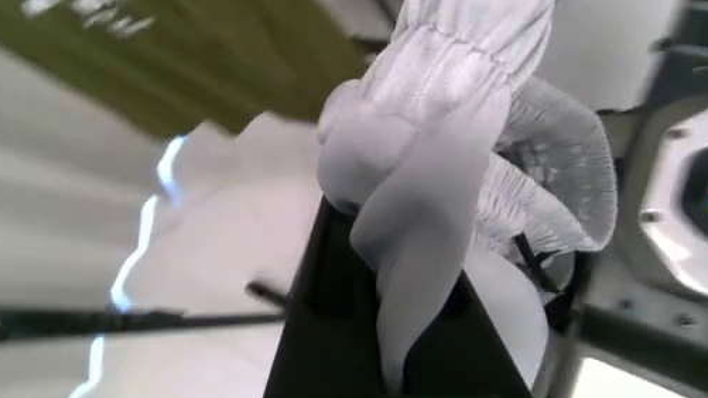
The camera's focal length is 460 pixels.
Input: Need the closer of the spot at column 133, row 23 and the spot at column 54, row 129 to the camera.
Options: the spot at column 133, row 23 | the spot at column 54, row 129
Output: the spot at column 133, row 23
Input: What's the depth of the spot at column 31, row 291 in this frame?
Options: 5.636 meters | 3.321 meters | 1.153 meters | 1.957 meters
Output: 1.153 meters
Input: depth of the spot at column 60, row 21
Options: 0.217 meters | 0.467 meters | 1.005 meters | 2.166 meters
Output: 0.467 meters
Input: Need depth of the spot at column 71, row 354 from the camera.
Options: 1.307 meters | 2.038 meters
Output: 1.307 meters
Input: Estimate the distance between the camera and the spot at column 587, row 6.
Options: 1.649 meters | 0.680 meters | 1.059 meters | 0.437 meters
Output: 1.059 meters
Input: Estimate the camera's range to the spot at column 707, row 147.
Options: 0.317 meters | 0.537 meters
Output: 0.317 meters
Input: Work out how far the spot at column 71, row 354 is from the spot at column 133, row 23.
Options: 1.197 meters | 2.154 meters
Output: 1.197 meters
